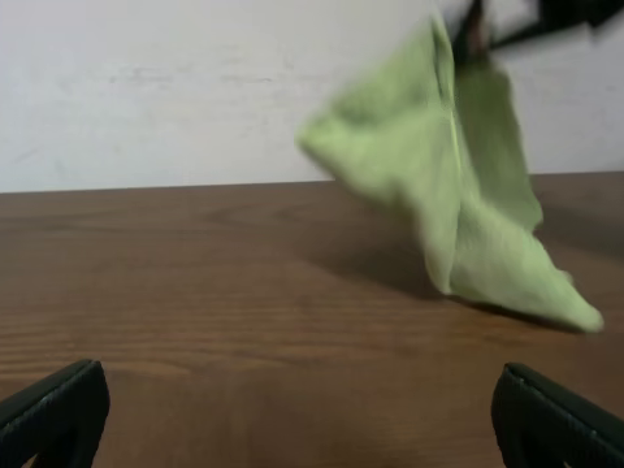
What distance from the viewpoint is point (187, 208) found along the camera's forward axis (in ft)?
1.799

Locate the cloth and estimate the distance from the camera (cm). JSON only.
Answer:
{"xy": [463, 195], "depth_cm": 33.7}

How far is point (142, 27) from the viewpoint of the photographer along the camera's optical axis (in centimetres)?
52.1

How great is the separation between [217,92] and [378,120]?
338 millimetres

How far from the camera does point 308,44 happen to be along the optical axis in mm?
558

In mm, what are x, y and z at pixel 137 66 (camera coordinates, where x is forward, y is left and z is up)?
(539, 228, 218)

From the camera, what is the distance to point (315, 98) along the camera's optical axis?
591 mm

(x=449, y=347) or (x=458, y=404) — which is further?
(x=449, y=347)

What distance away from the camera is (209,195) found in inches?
22.90

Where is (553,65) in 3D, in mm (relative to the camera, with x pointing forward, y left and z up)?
(614, -345, 242)

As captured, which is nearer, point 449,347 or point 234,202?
point 449,347

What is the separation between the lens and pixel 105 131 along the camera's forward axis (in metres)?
0.570

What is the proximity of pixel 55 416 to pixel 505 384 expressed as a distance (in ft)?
0.297

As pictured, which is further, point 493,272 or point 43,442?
point 493,272

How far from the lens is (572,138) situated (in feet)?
2.212

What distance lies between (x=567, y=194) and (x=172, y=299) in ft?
1.866

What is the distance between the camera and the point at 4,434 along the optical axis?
0.062 metres

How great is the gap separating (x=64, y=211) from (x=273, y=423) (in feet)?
1.361
